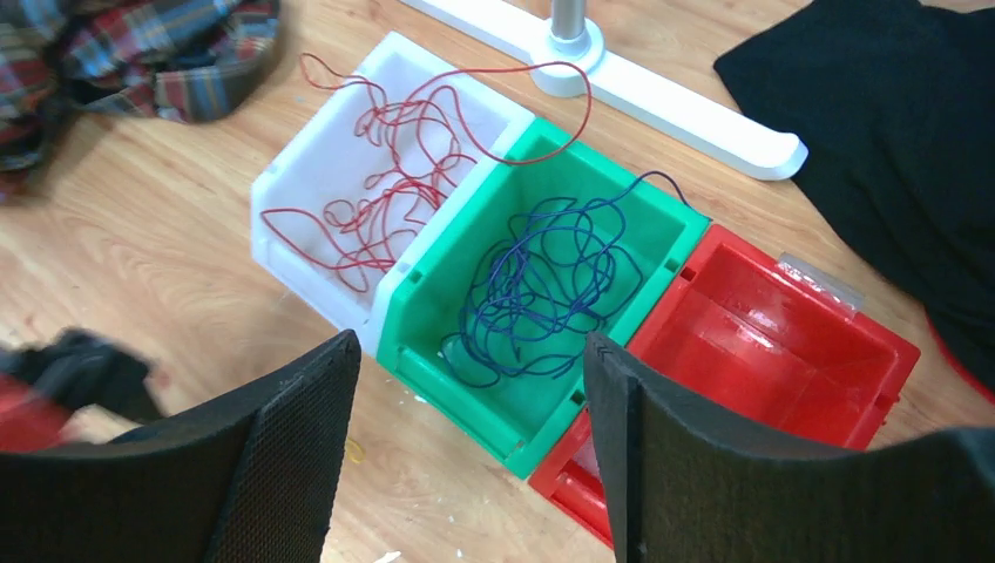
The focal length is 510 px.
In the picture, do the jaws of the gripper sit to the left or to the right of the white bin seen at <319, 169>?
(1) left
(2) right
(2) right
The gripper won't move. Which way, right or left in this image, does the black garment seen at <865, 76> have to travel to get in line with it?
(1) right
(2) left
(2) left
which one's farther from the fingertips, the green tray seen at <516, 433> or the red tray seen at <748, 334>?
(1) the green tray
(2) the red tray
(2) the red tray
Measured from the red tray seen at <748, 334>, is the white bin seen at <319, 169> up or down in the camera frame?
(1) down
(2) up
(2) up
